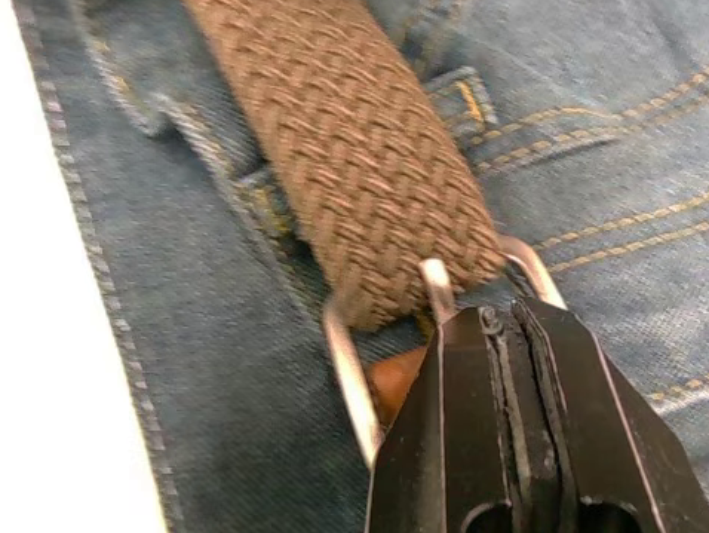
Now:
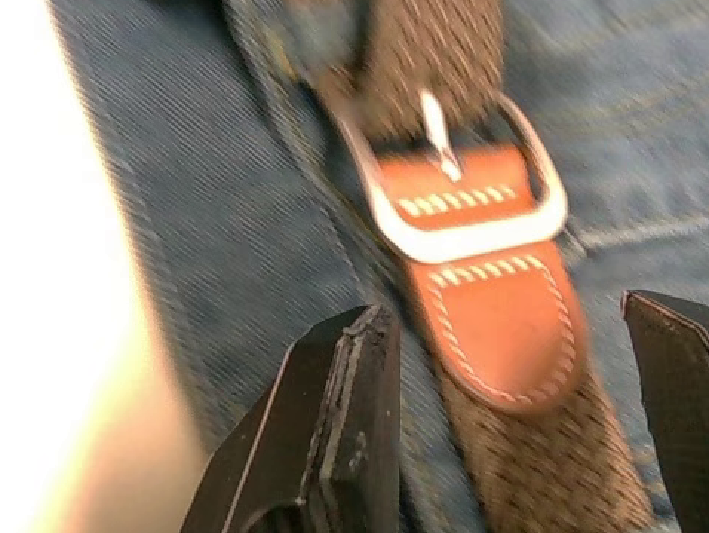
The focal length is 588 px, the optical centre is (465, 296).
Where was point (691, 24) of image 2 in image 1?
out of view
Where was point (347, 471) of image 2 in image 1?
on the gripper
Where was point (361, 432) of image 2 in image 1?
on the gripper
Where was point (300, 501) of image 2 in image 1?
on the gripper
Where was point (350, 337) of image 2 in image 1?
on the gripper
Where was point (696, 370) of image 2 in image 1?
on the gripper
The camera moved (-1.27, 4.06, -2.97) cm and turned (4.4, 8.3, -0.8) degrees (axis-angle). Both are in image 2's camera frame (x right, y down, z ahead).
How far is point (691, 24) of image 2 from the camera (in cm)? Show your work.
In image 1: out of view, so can't triangulate
Depth ≈ 17.5 cm
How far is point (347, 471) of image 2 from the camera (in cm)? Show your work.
In image 1: it moves with the camera, so can't triangulate
Depth ≈ 5.9 cm
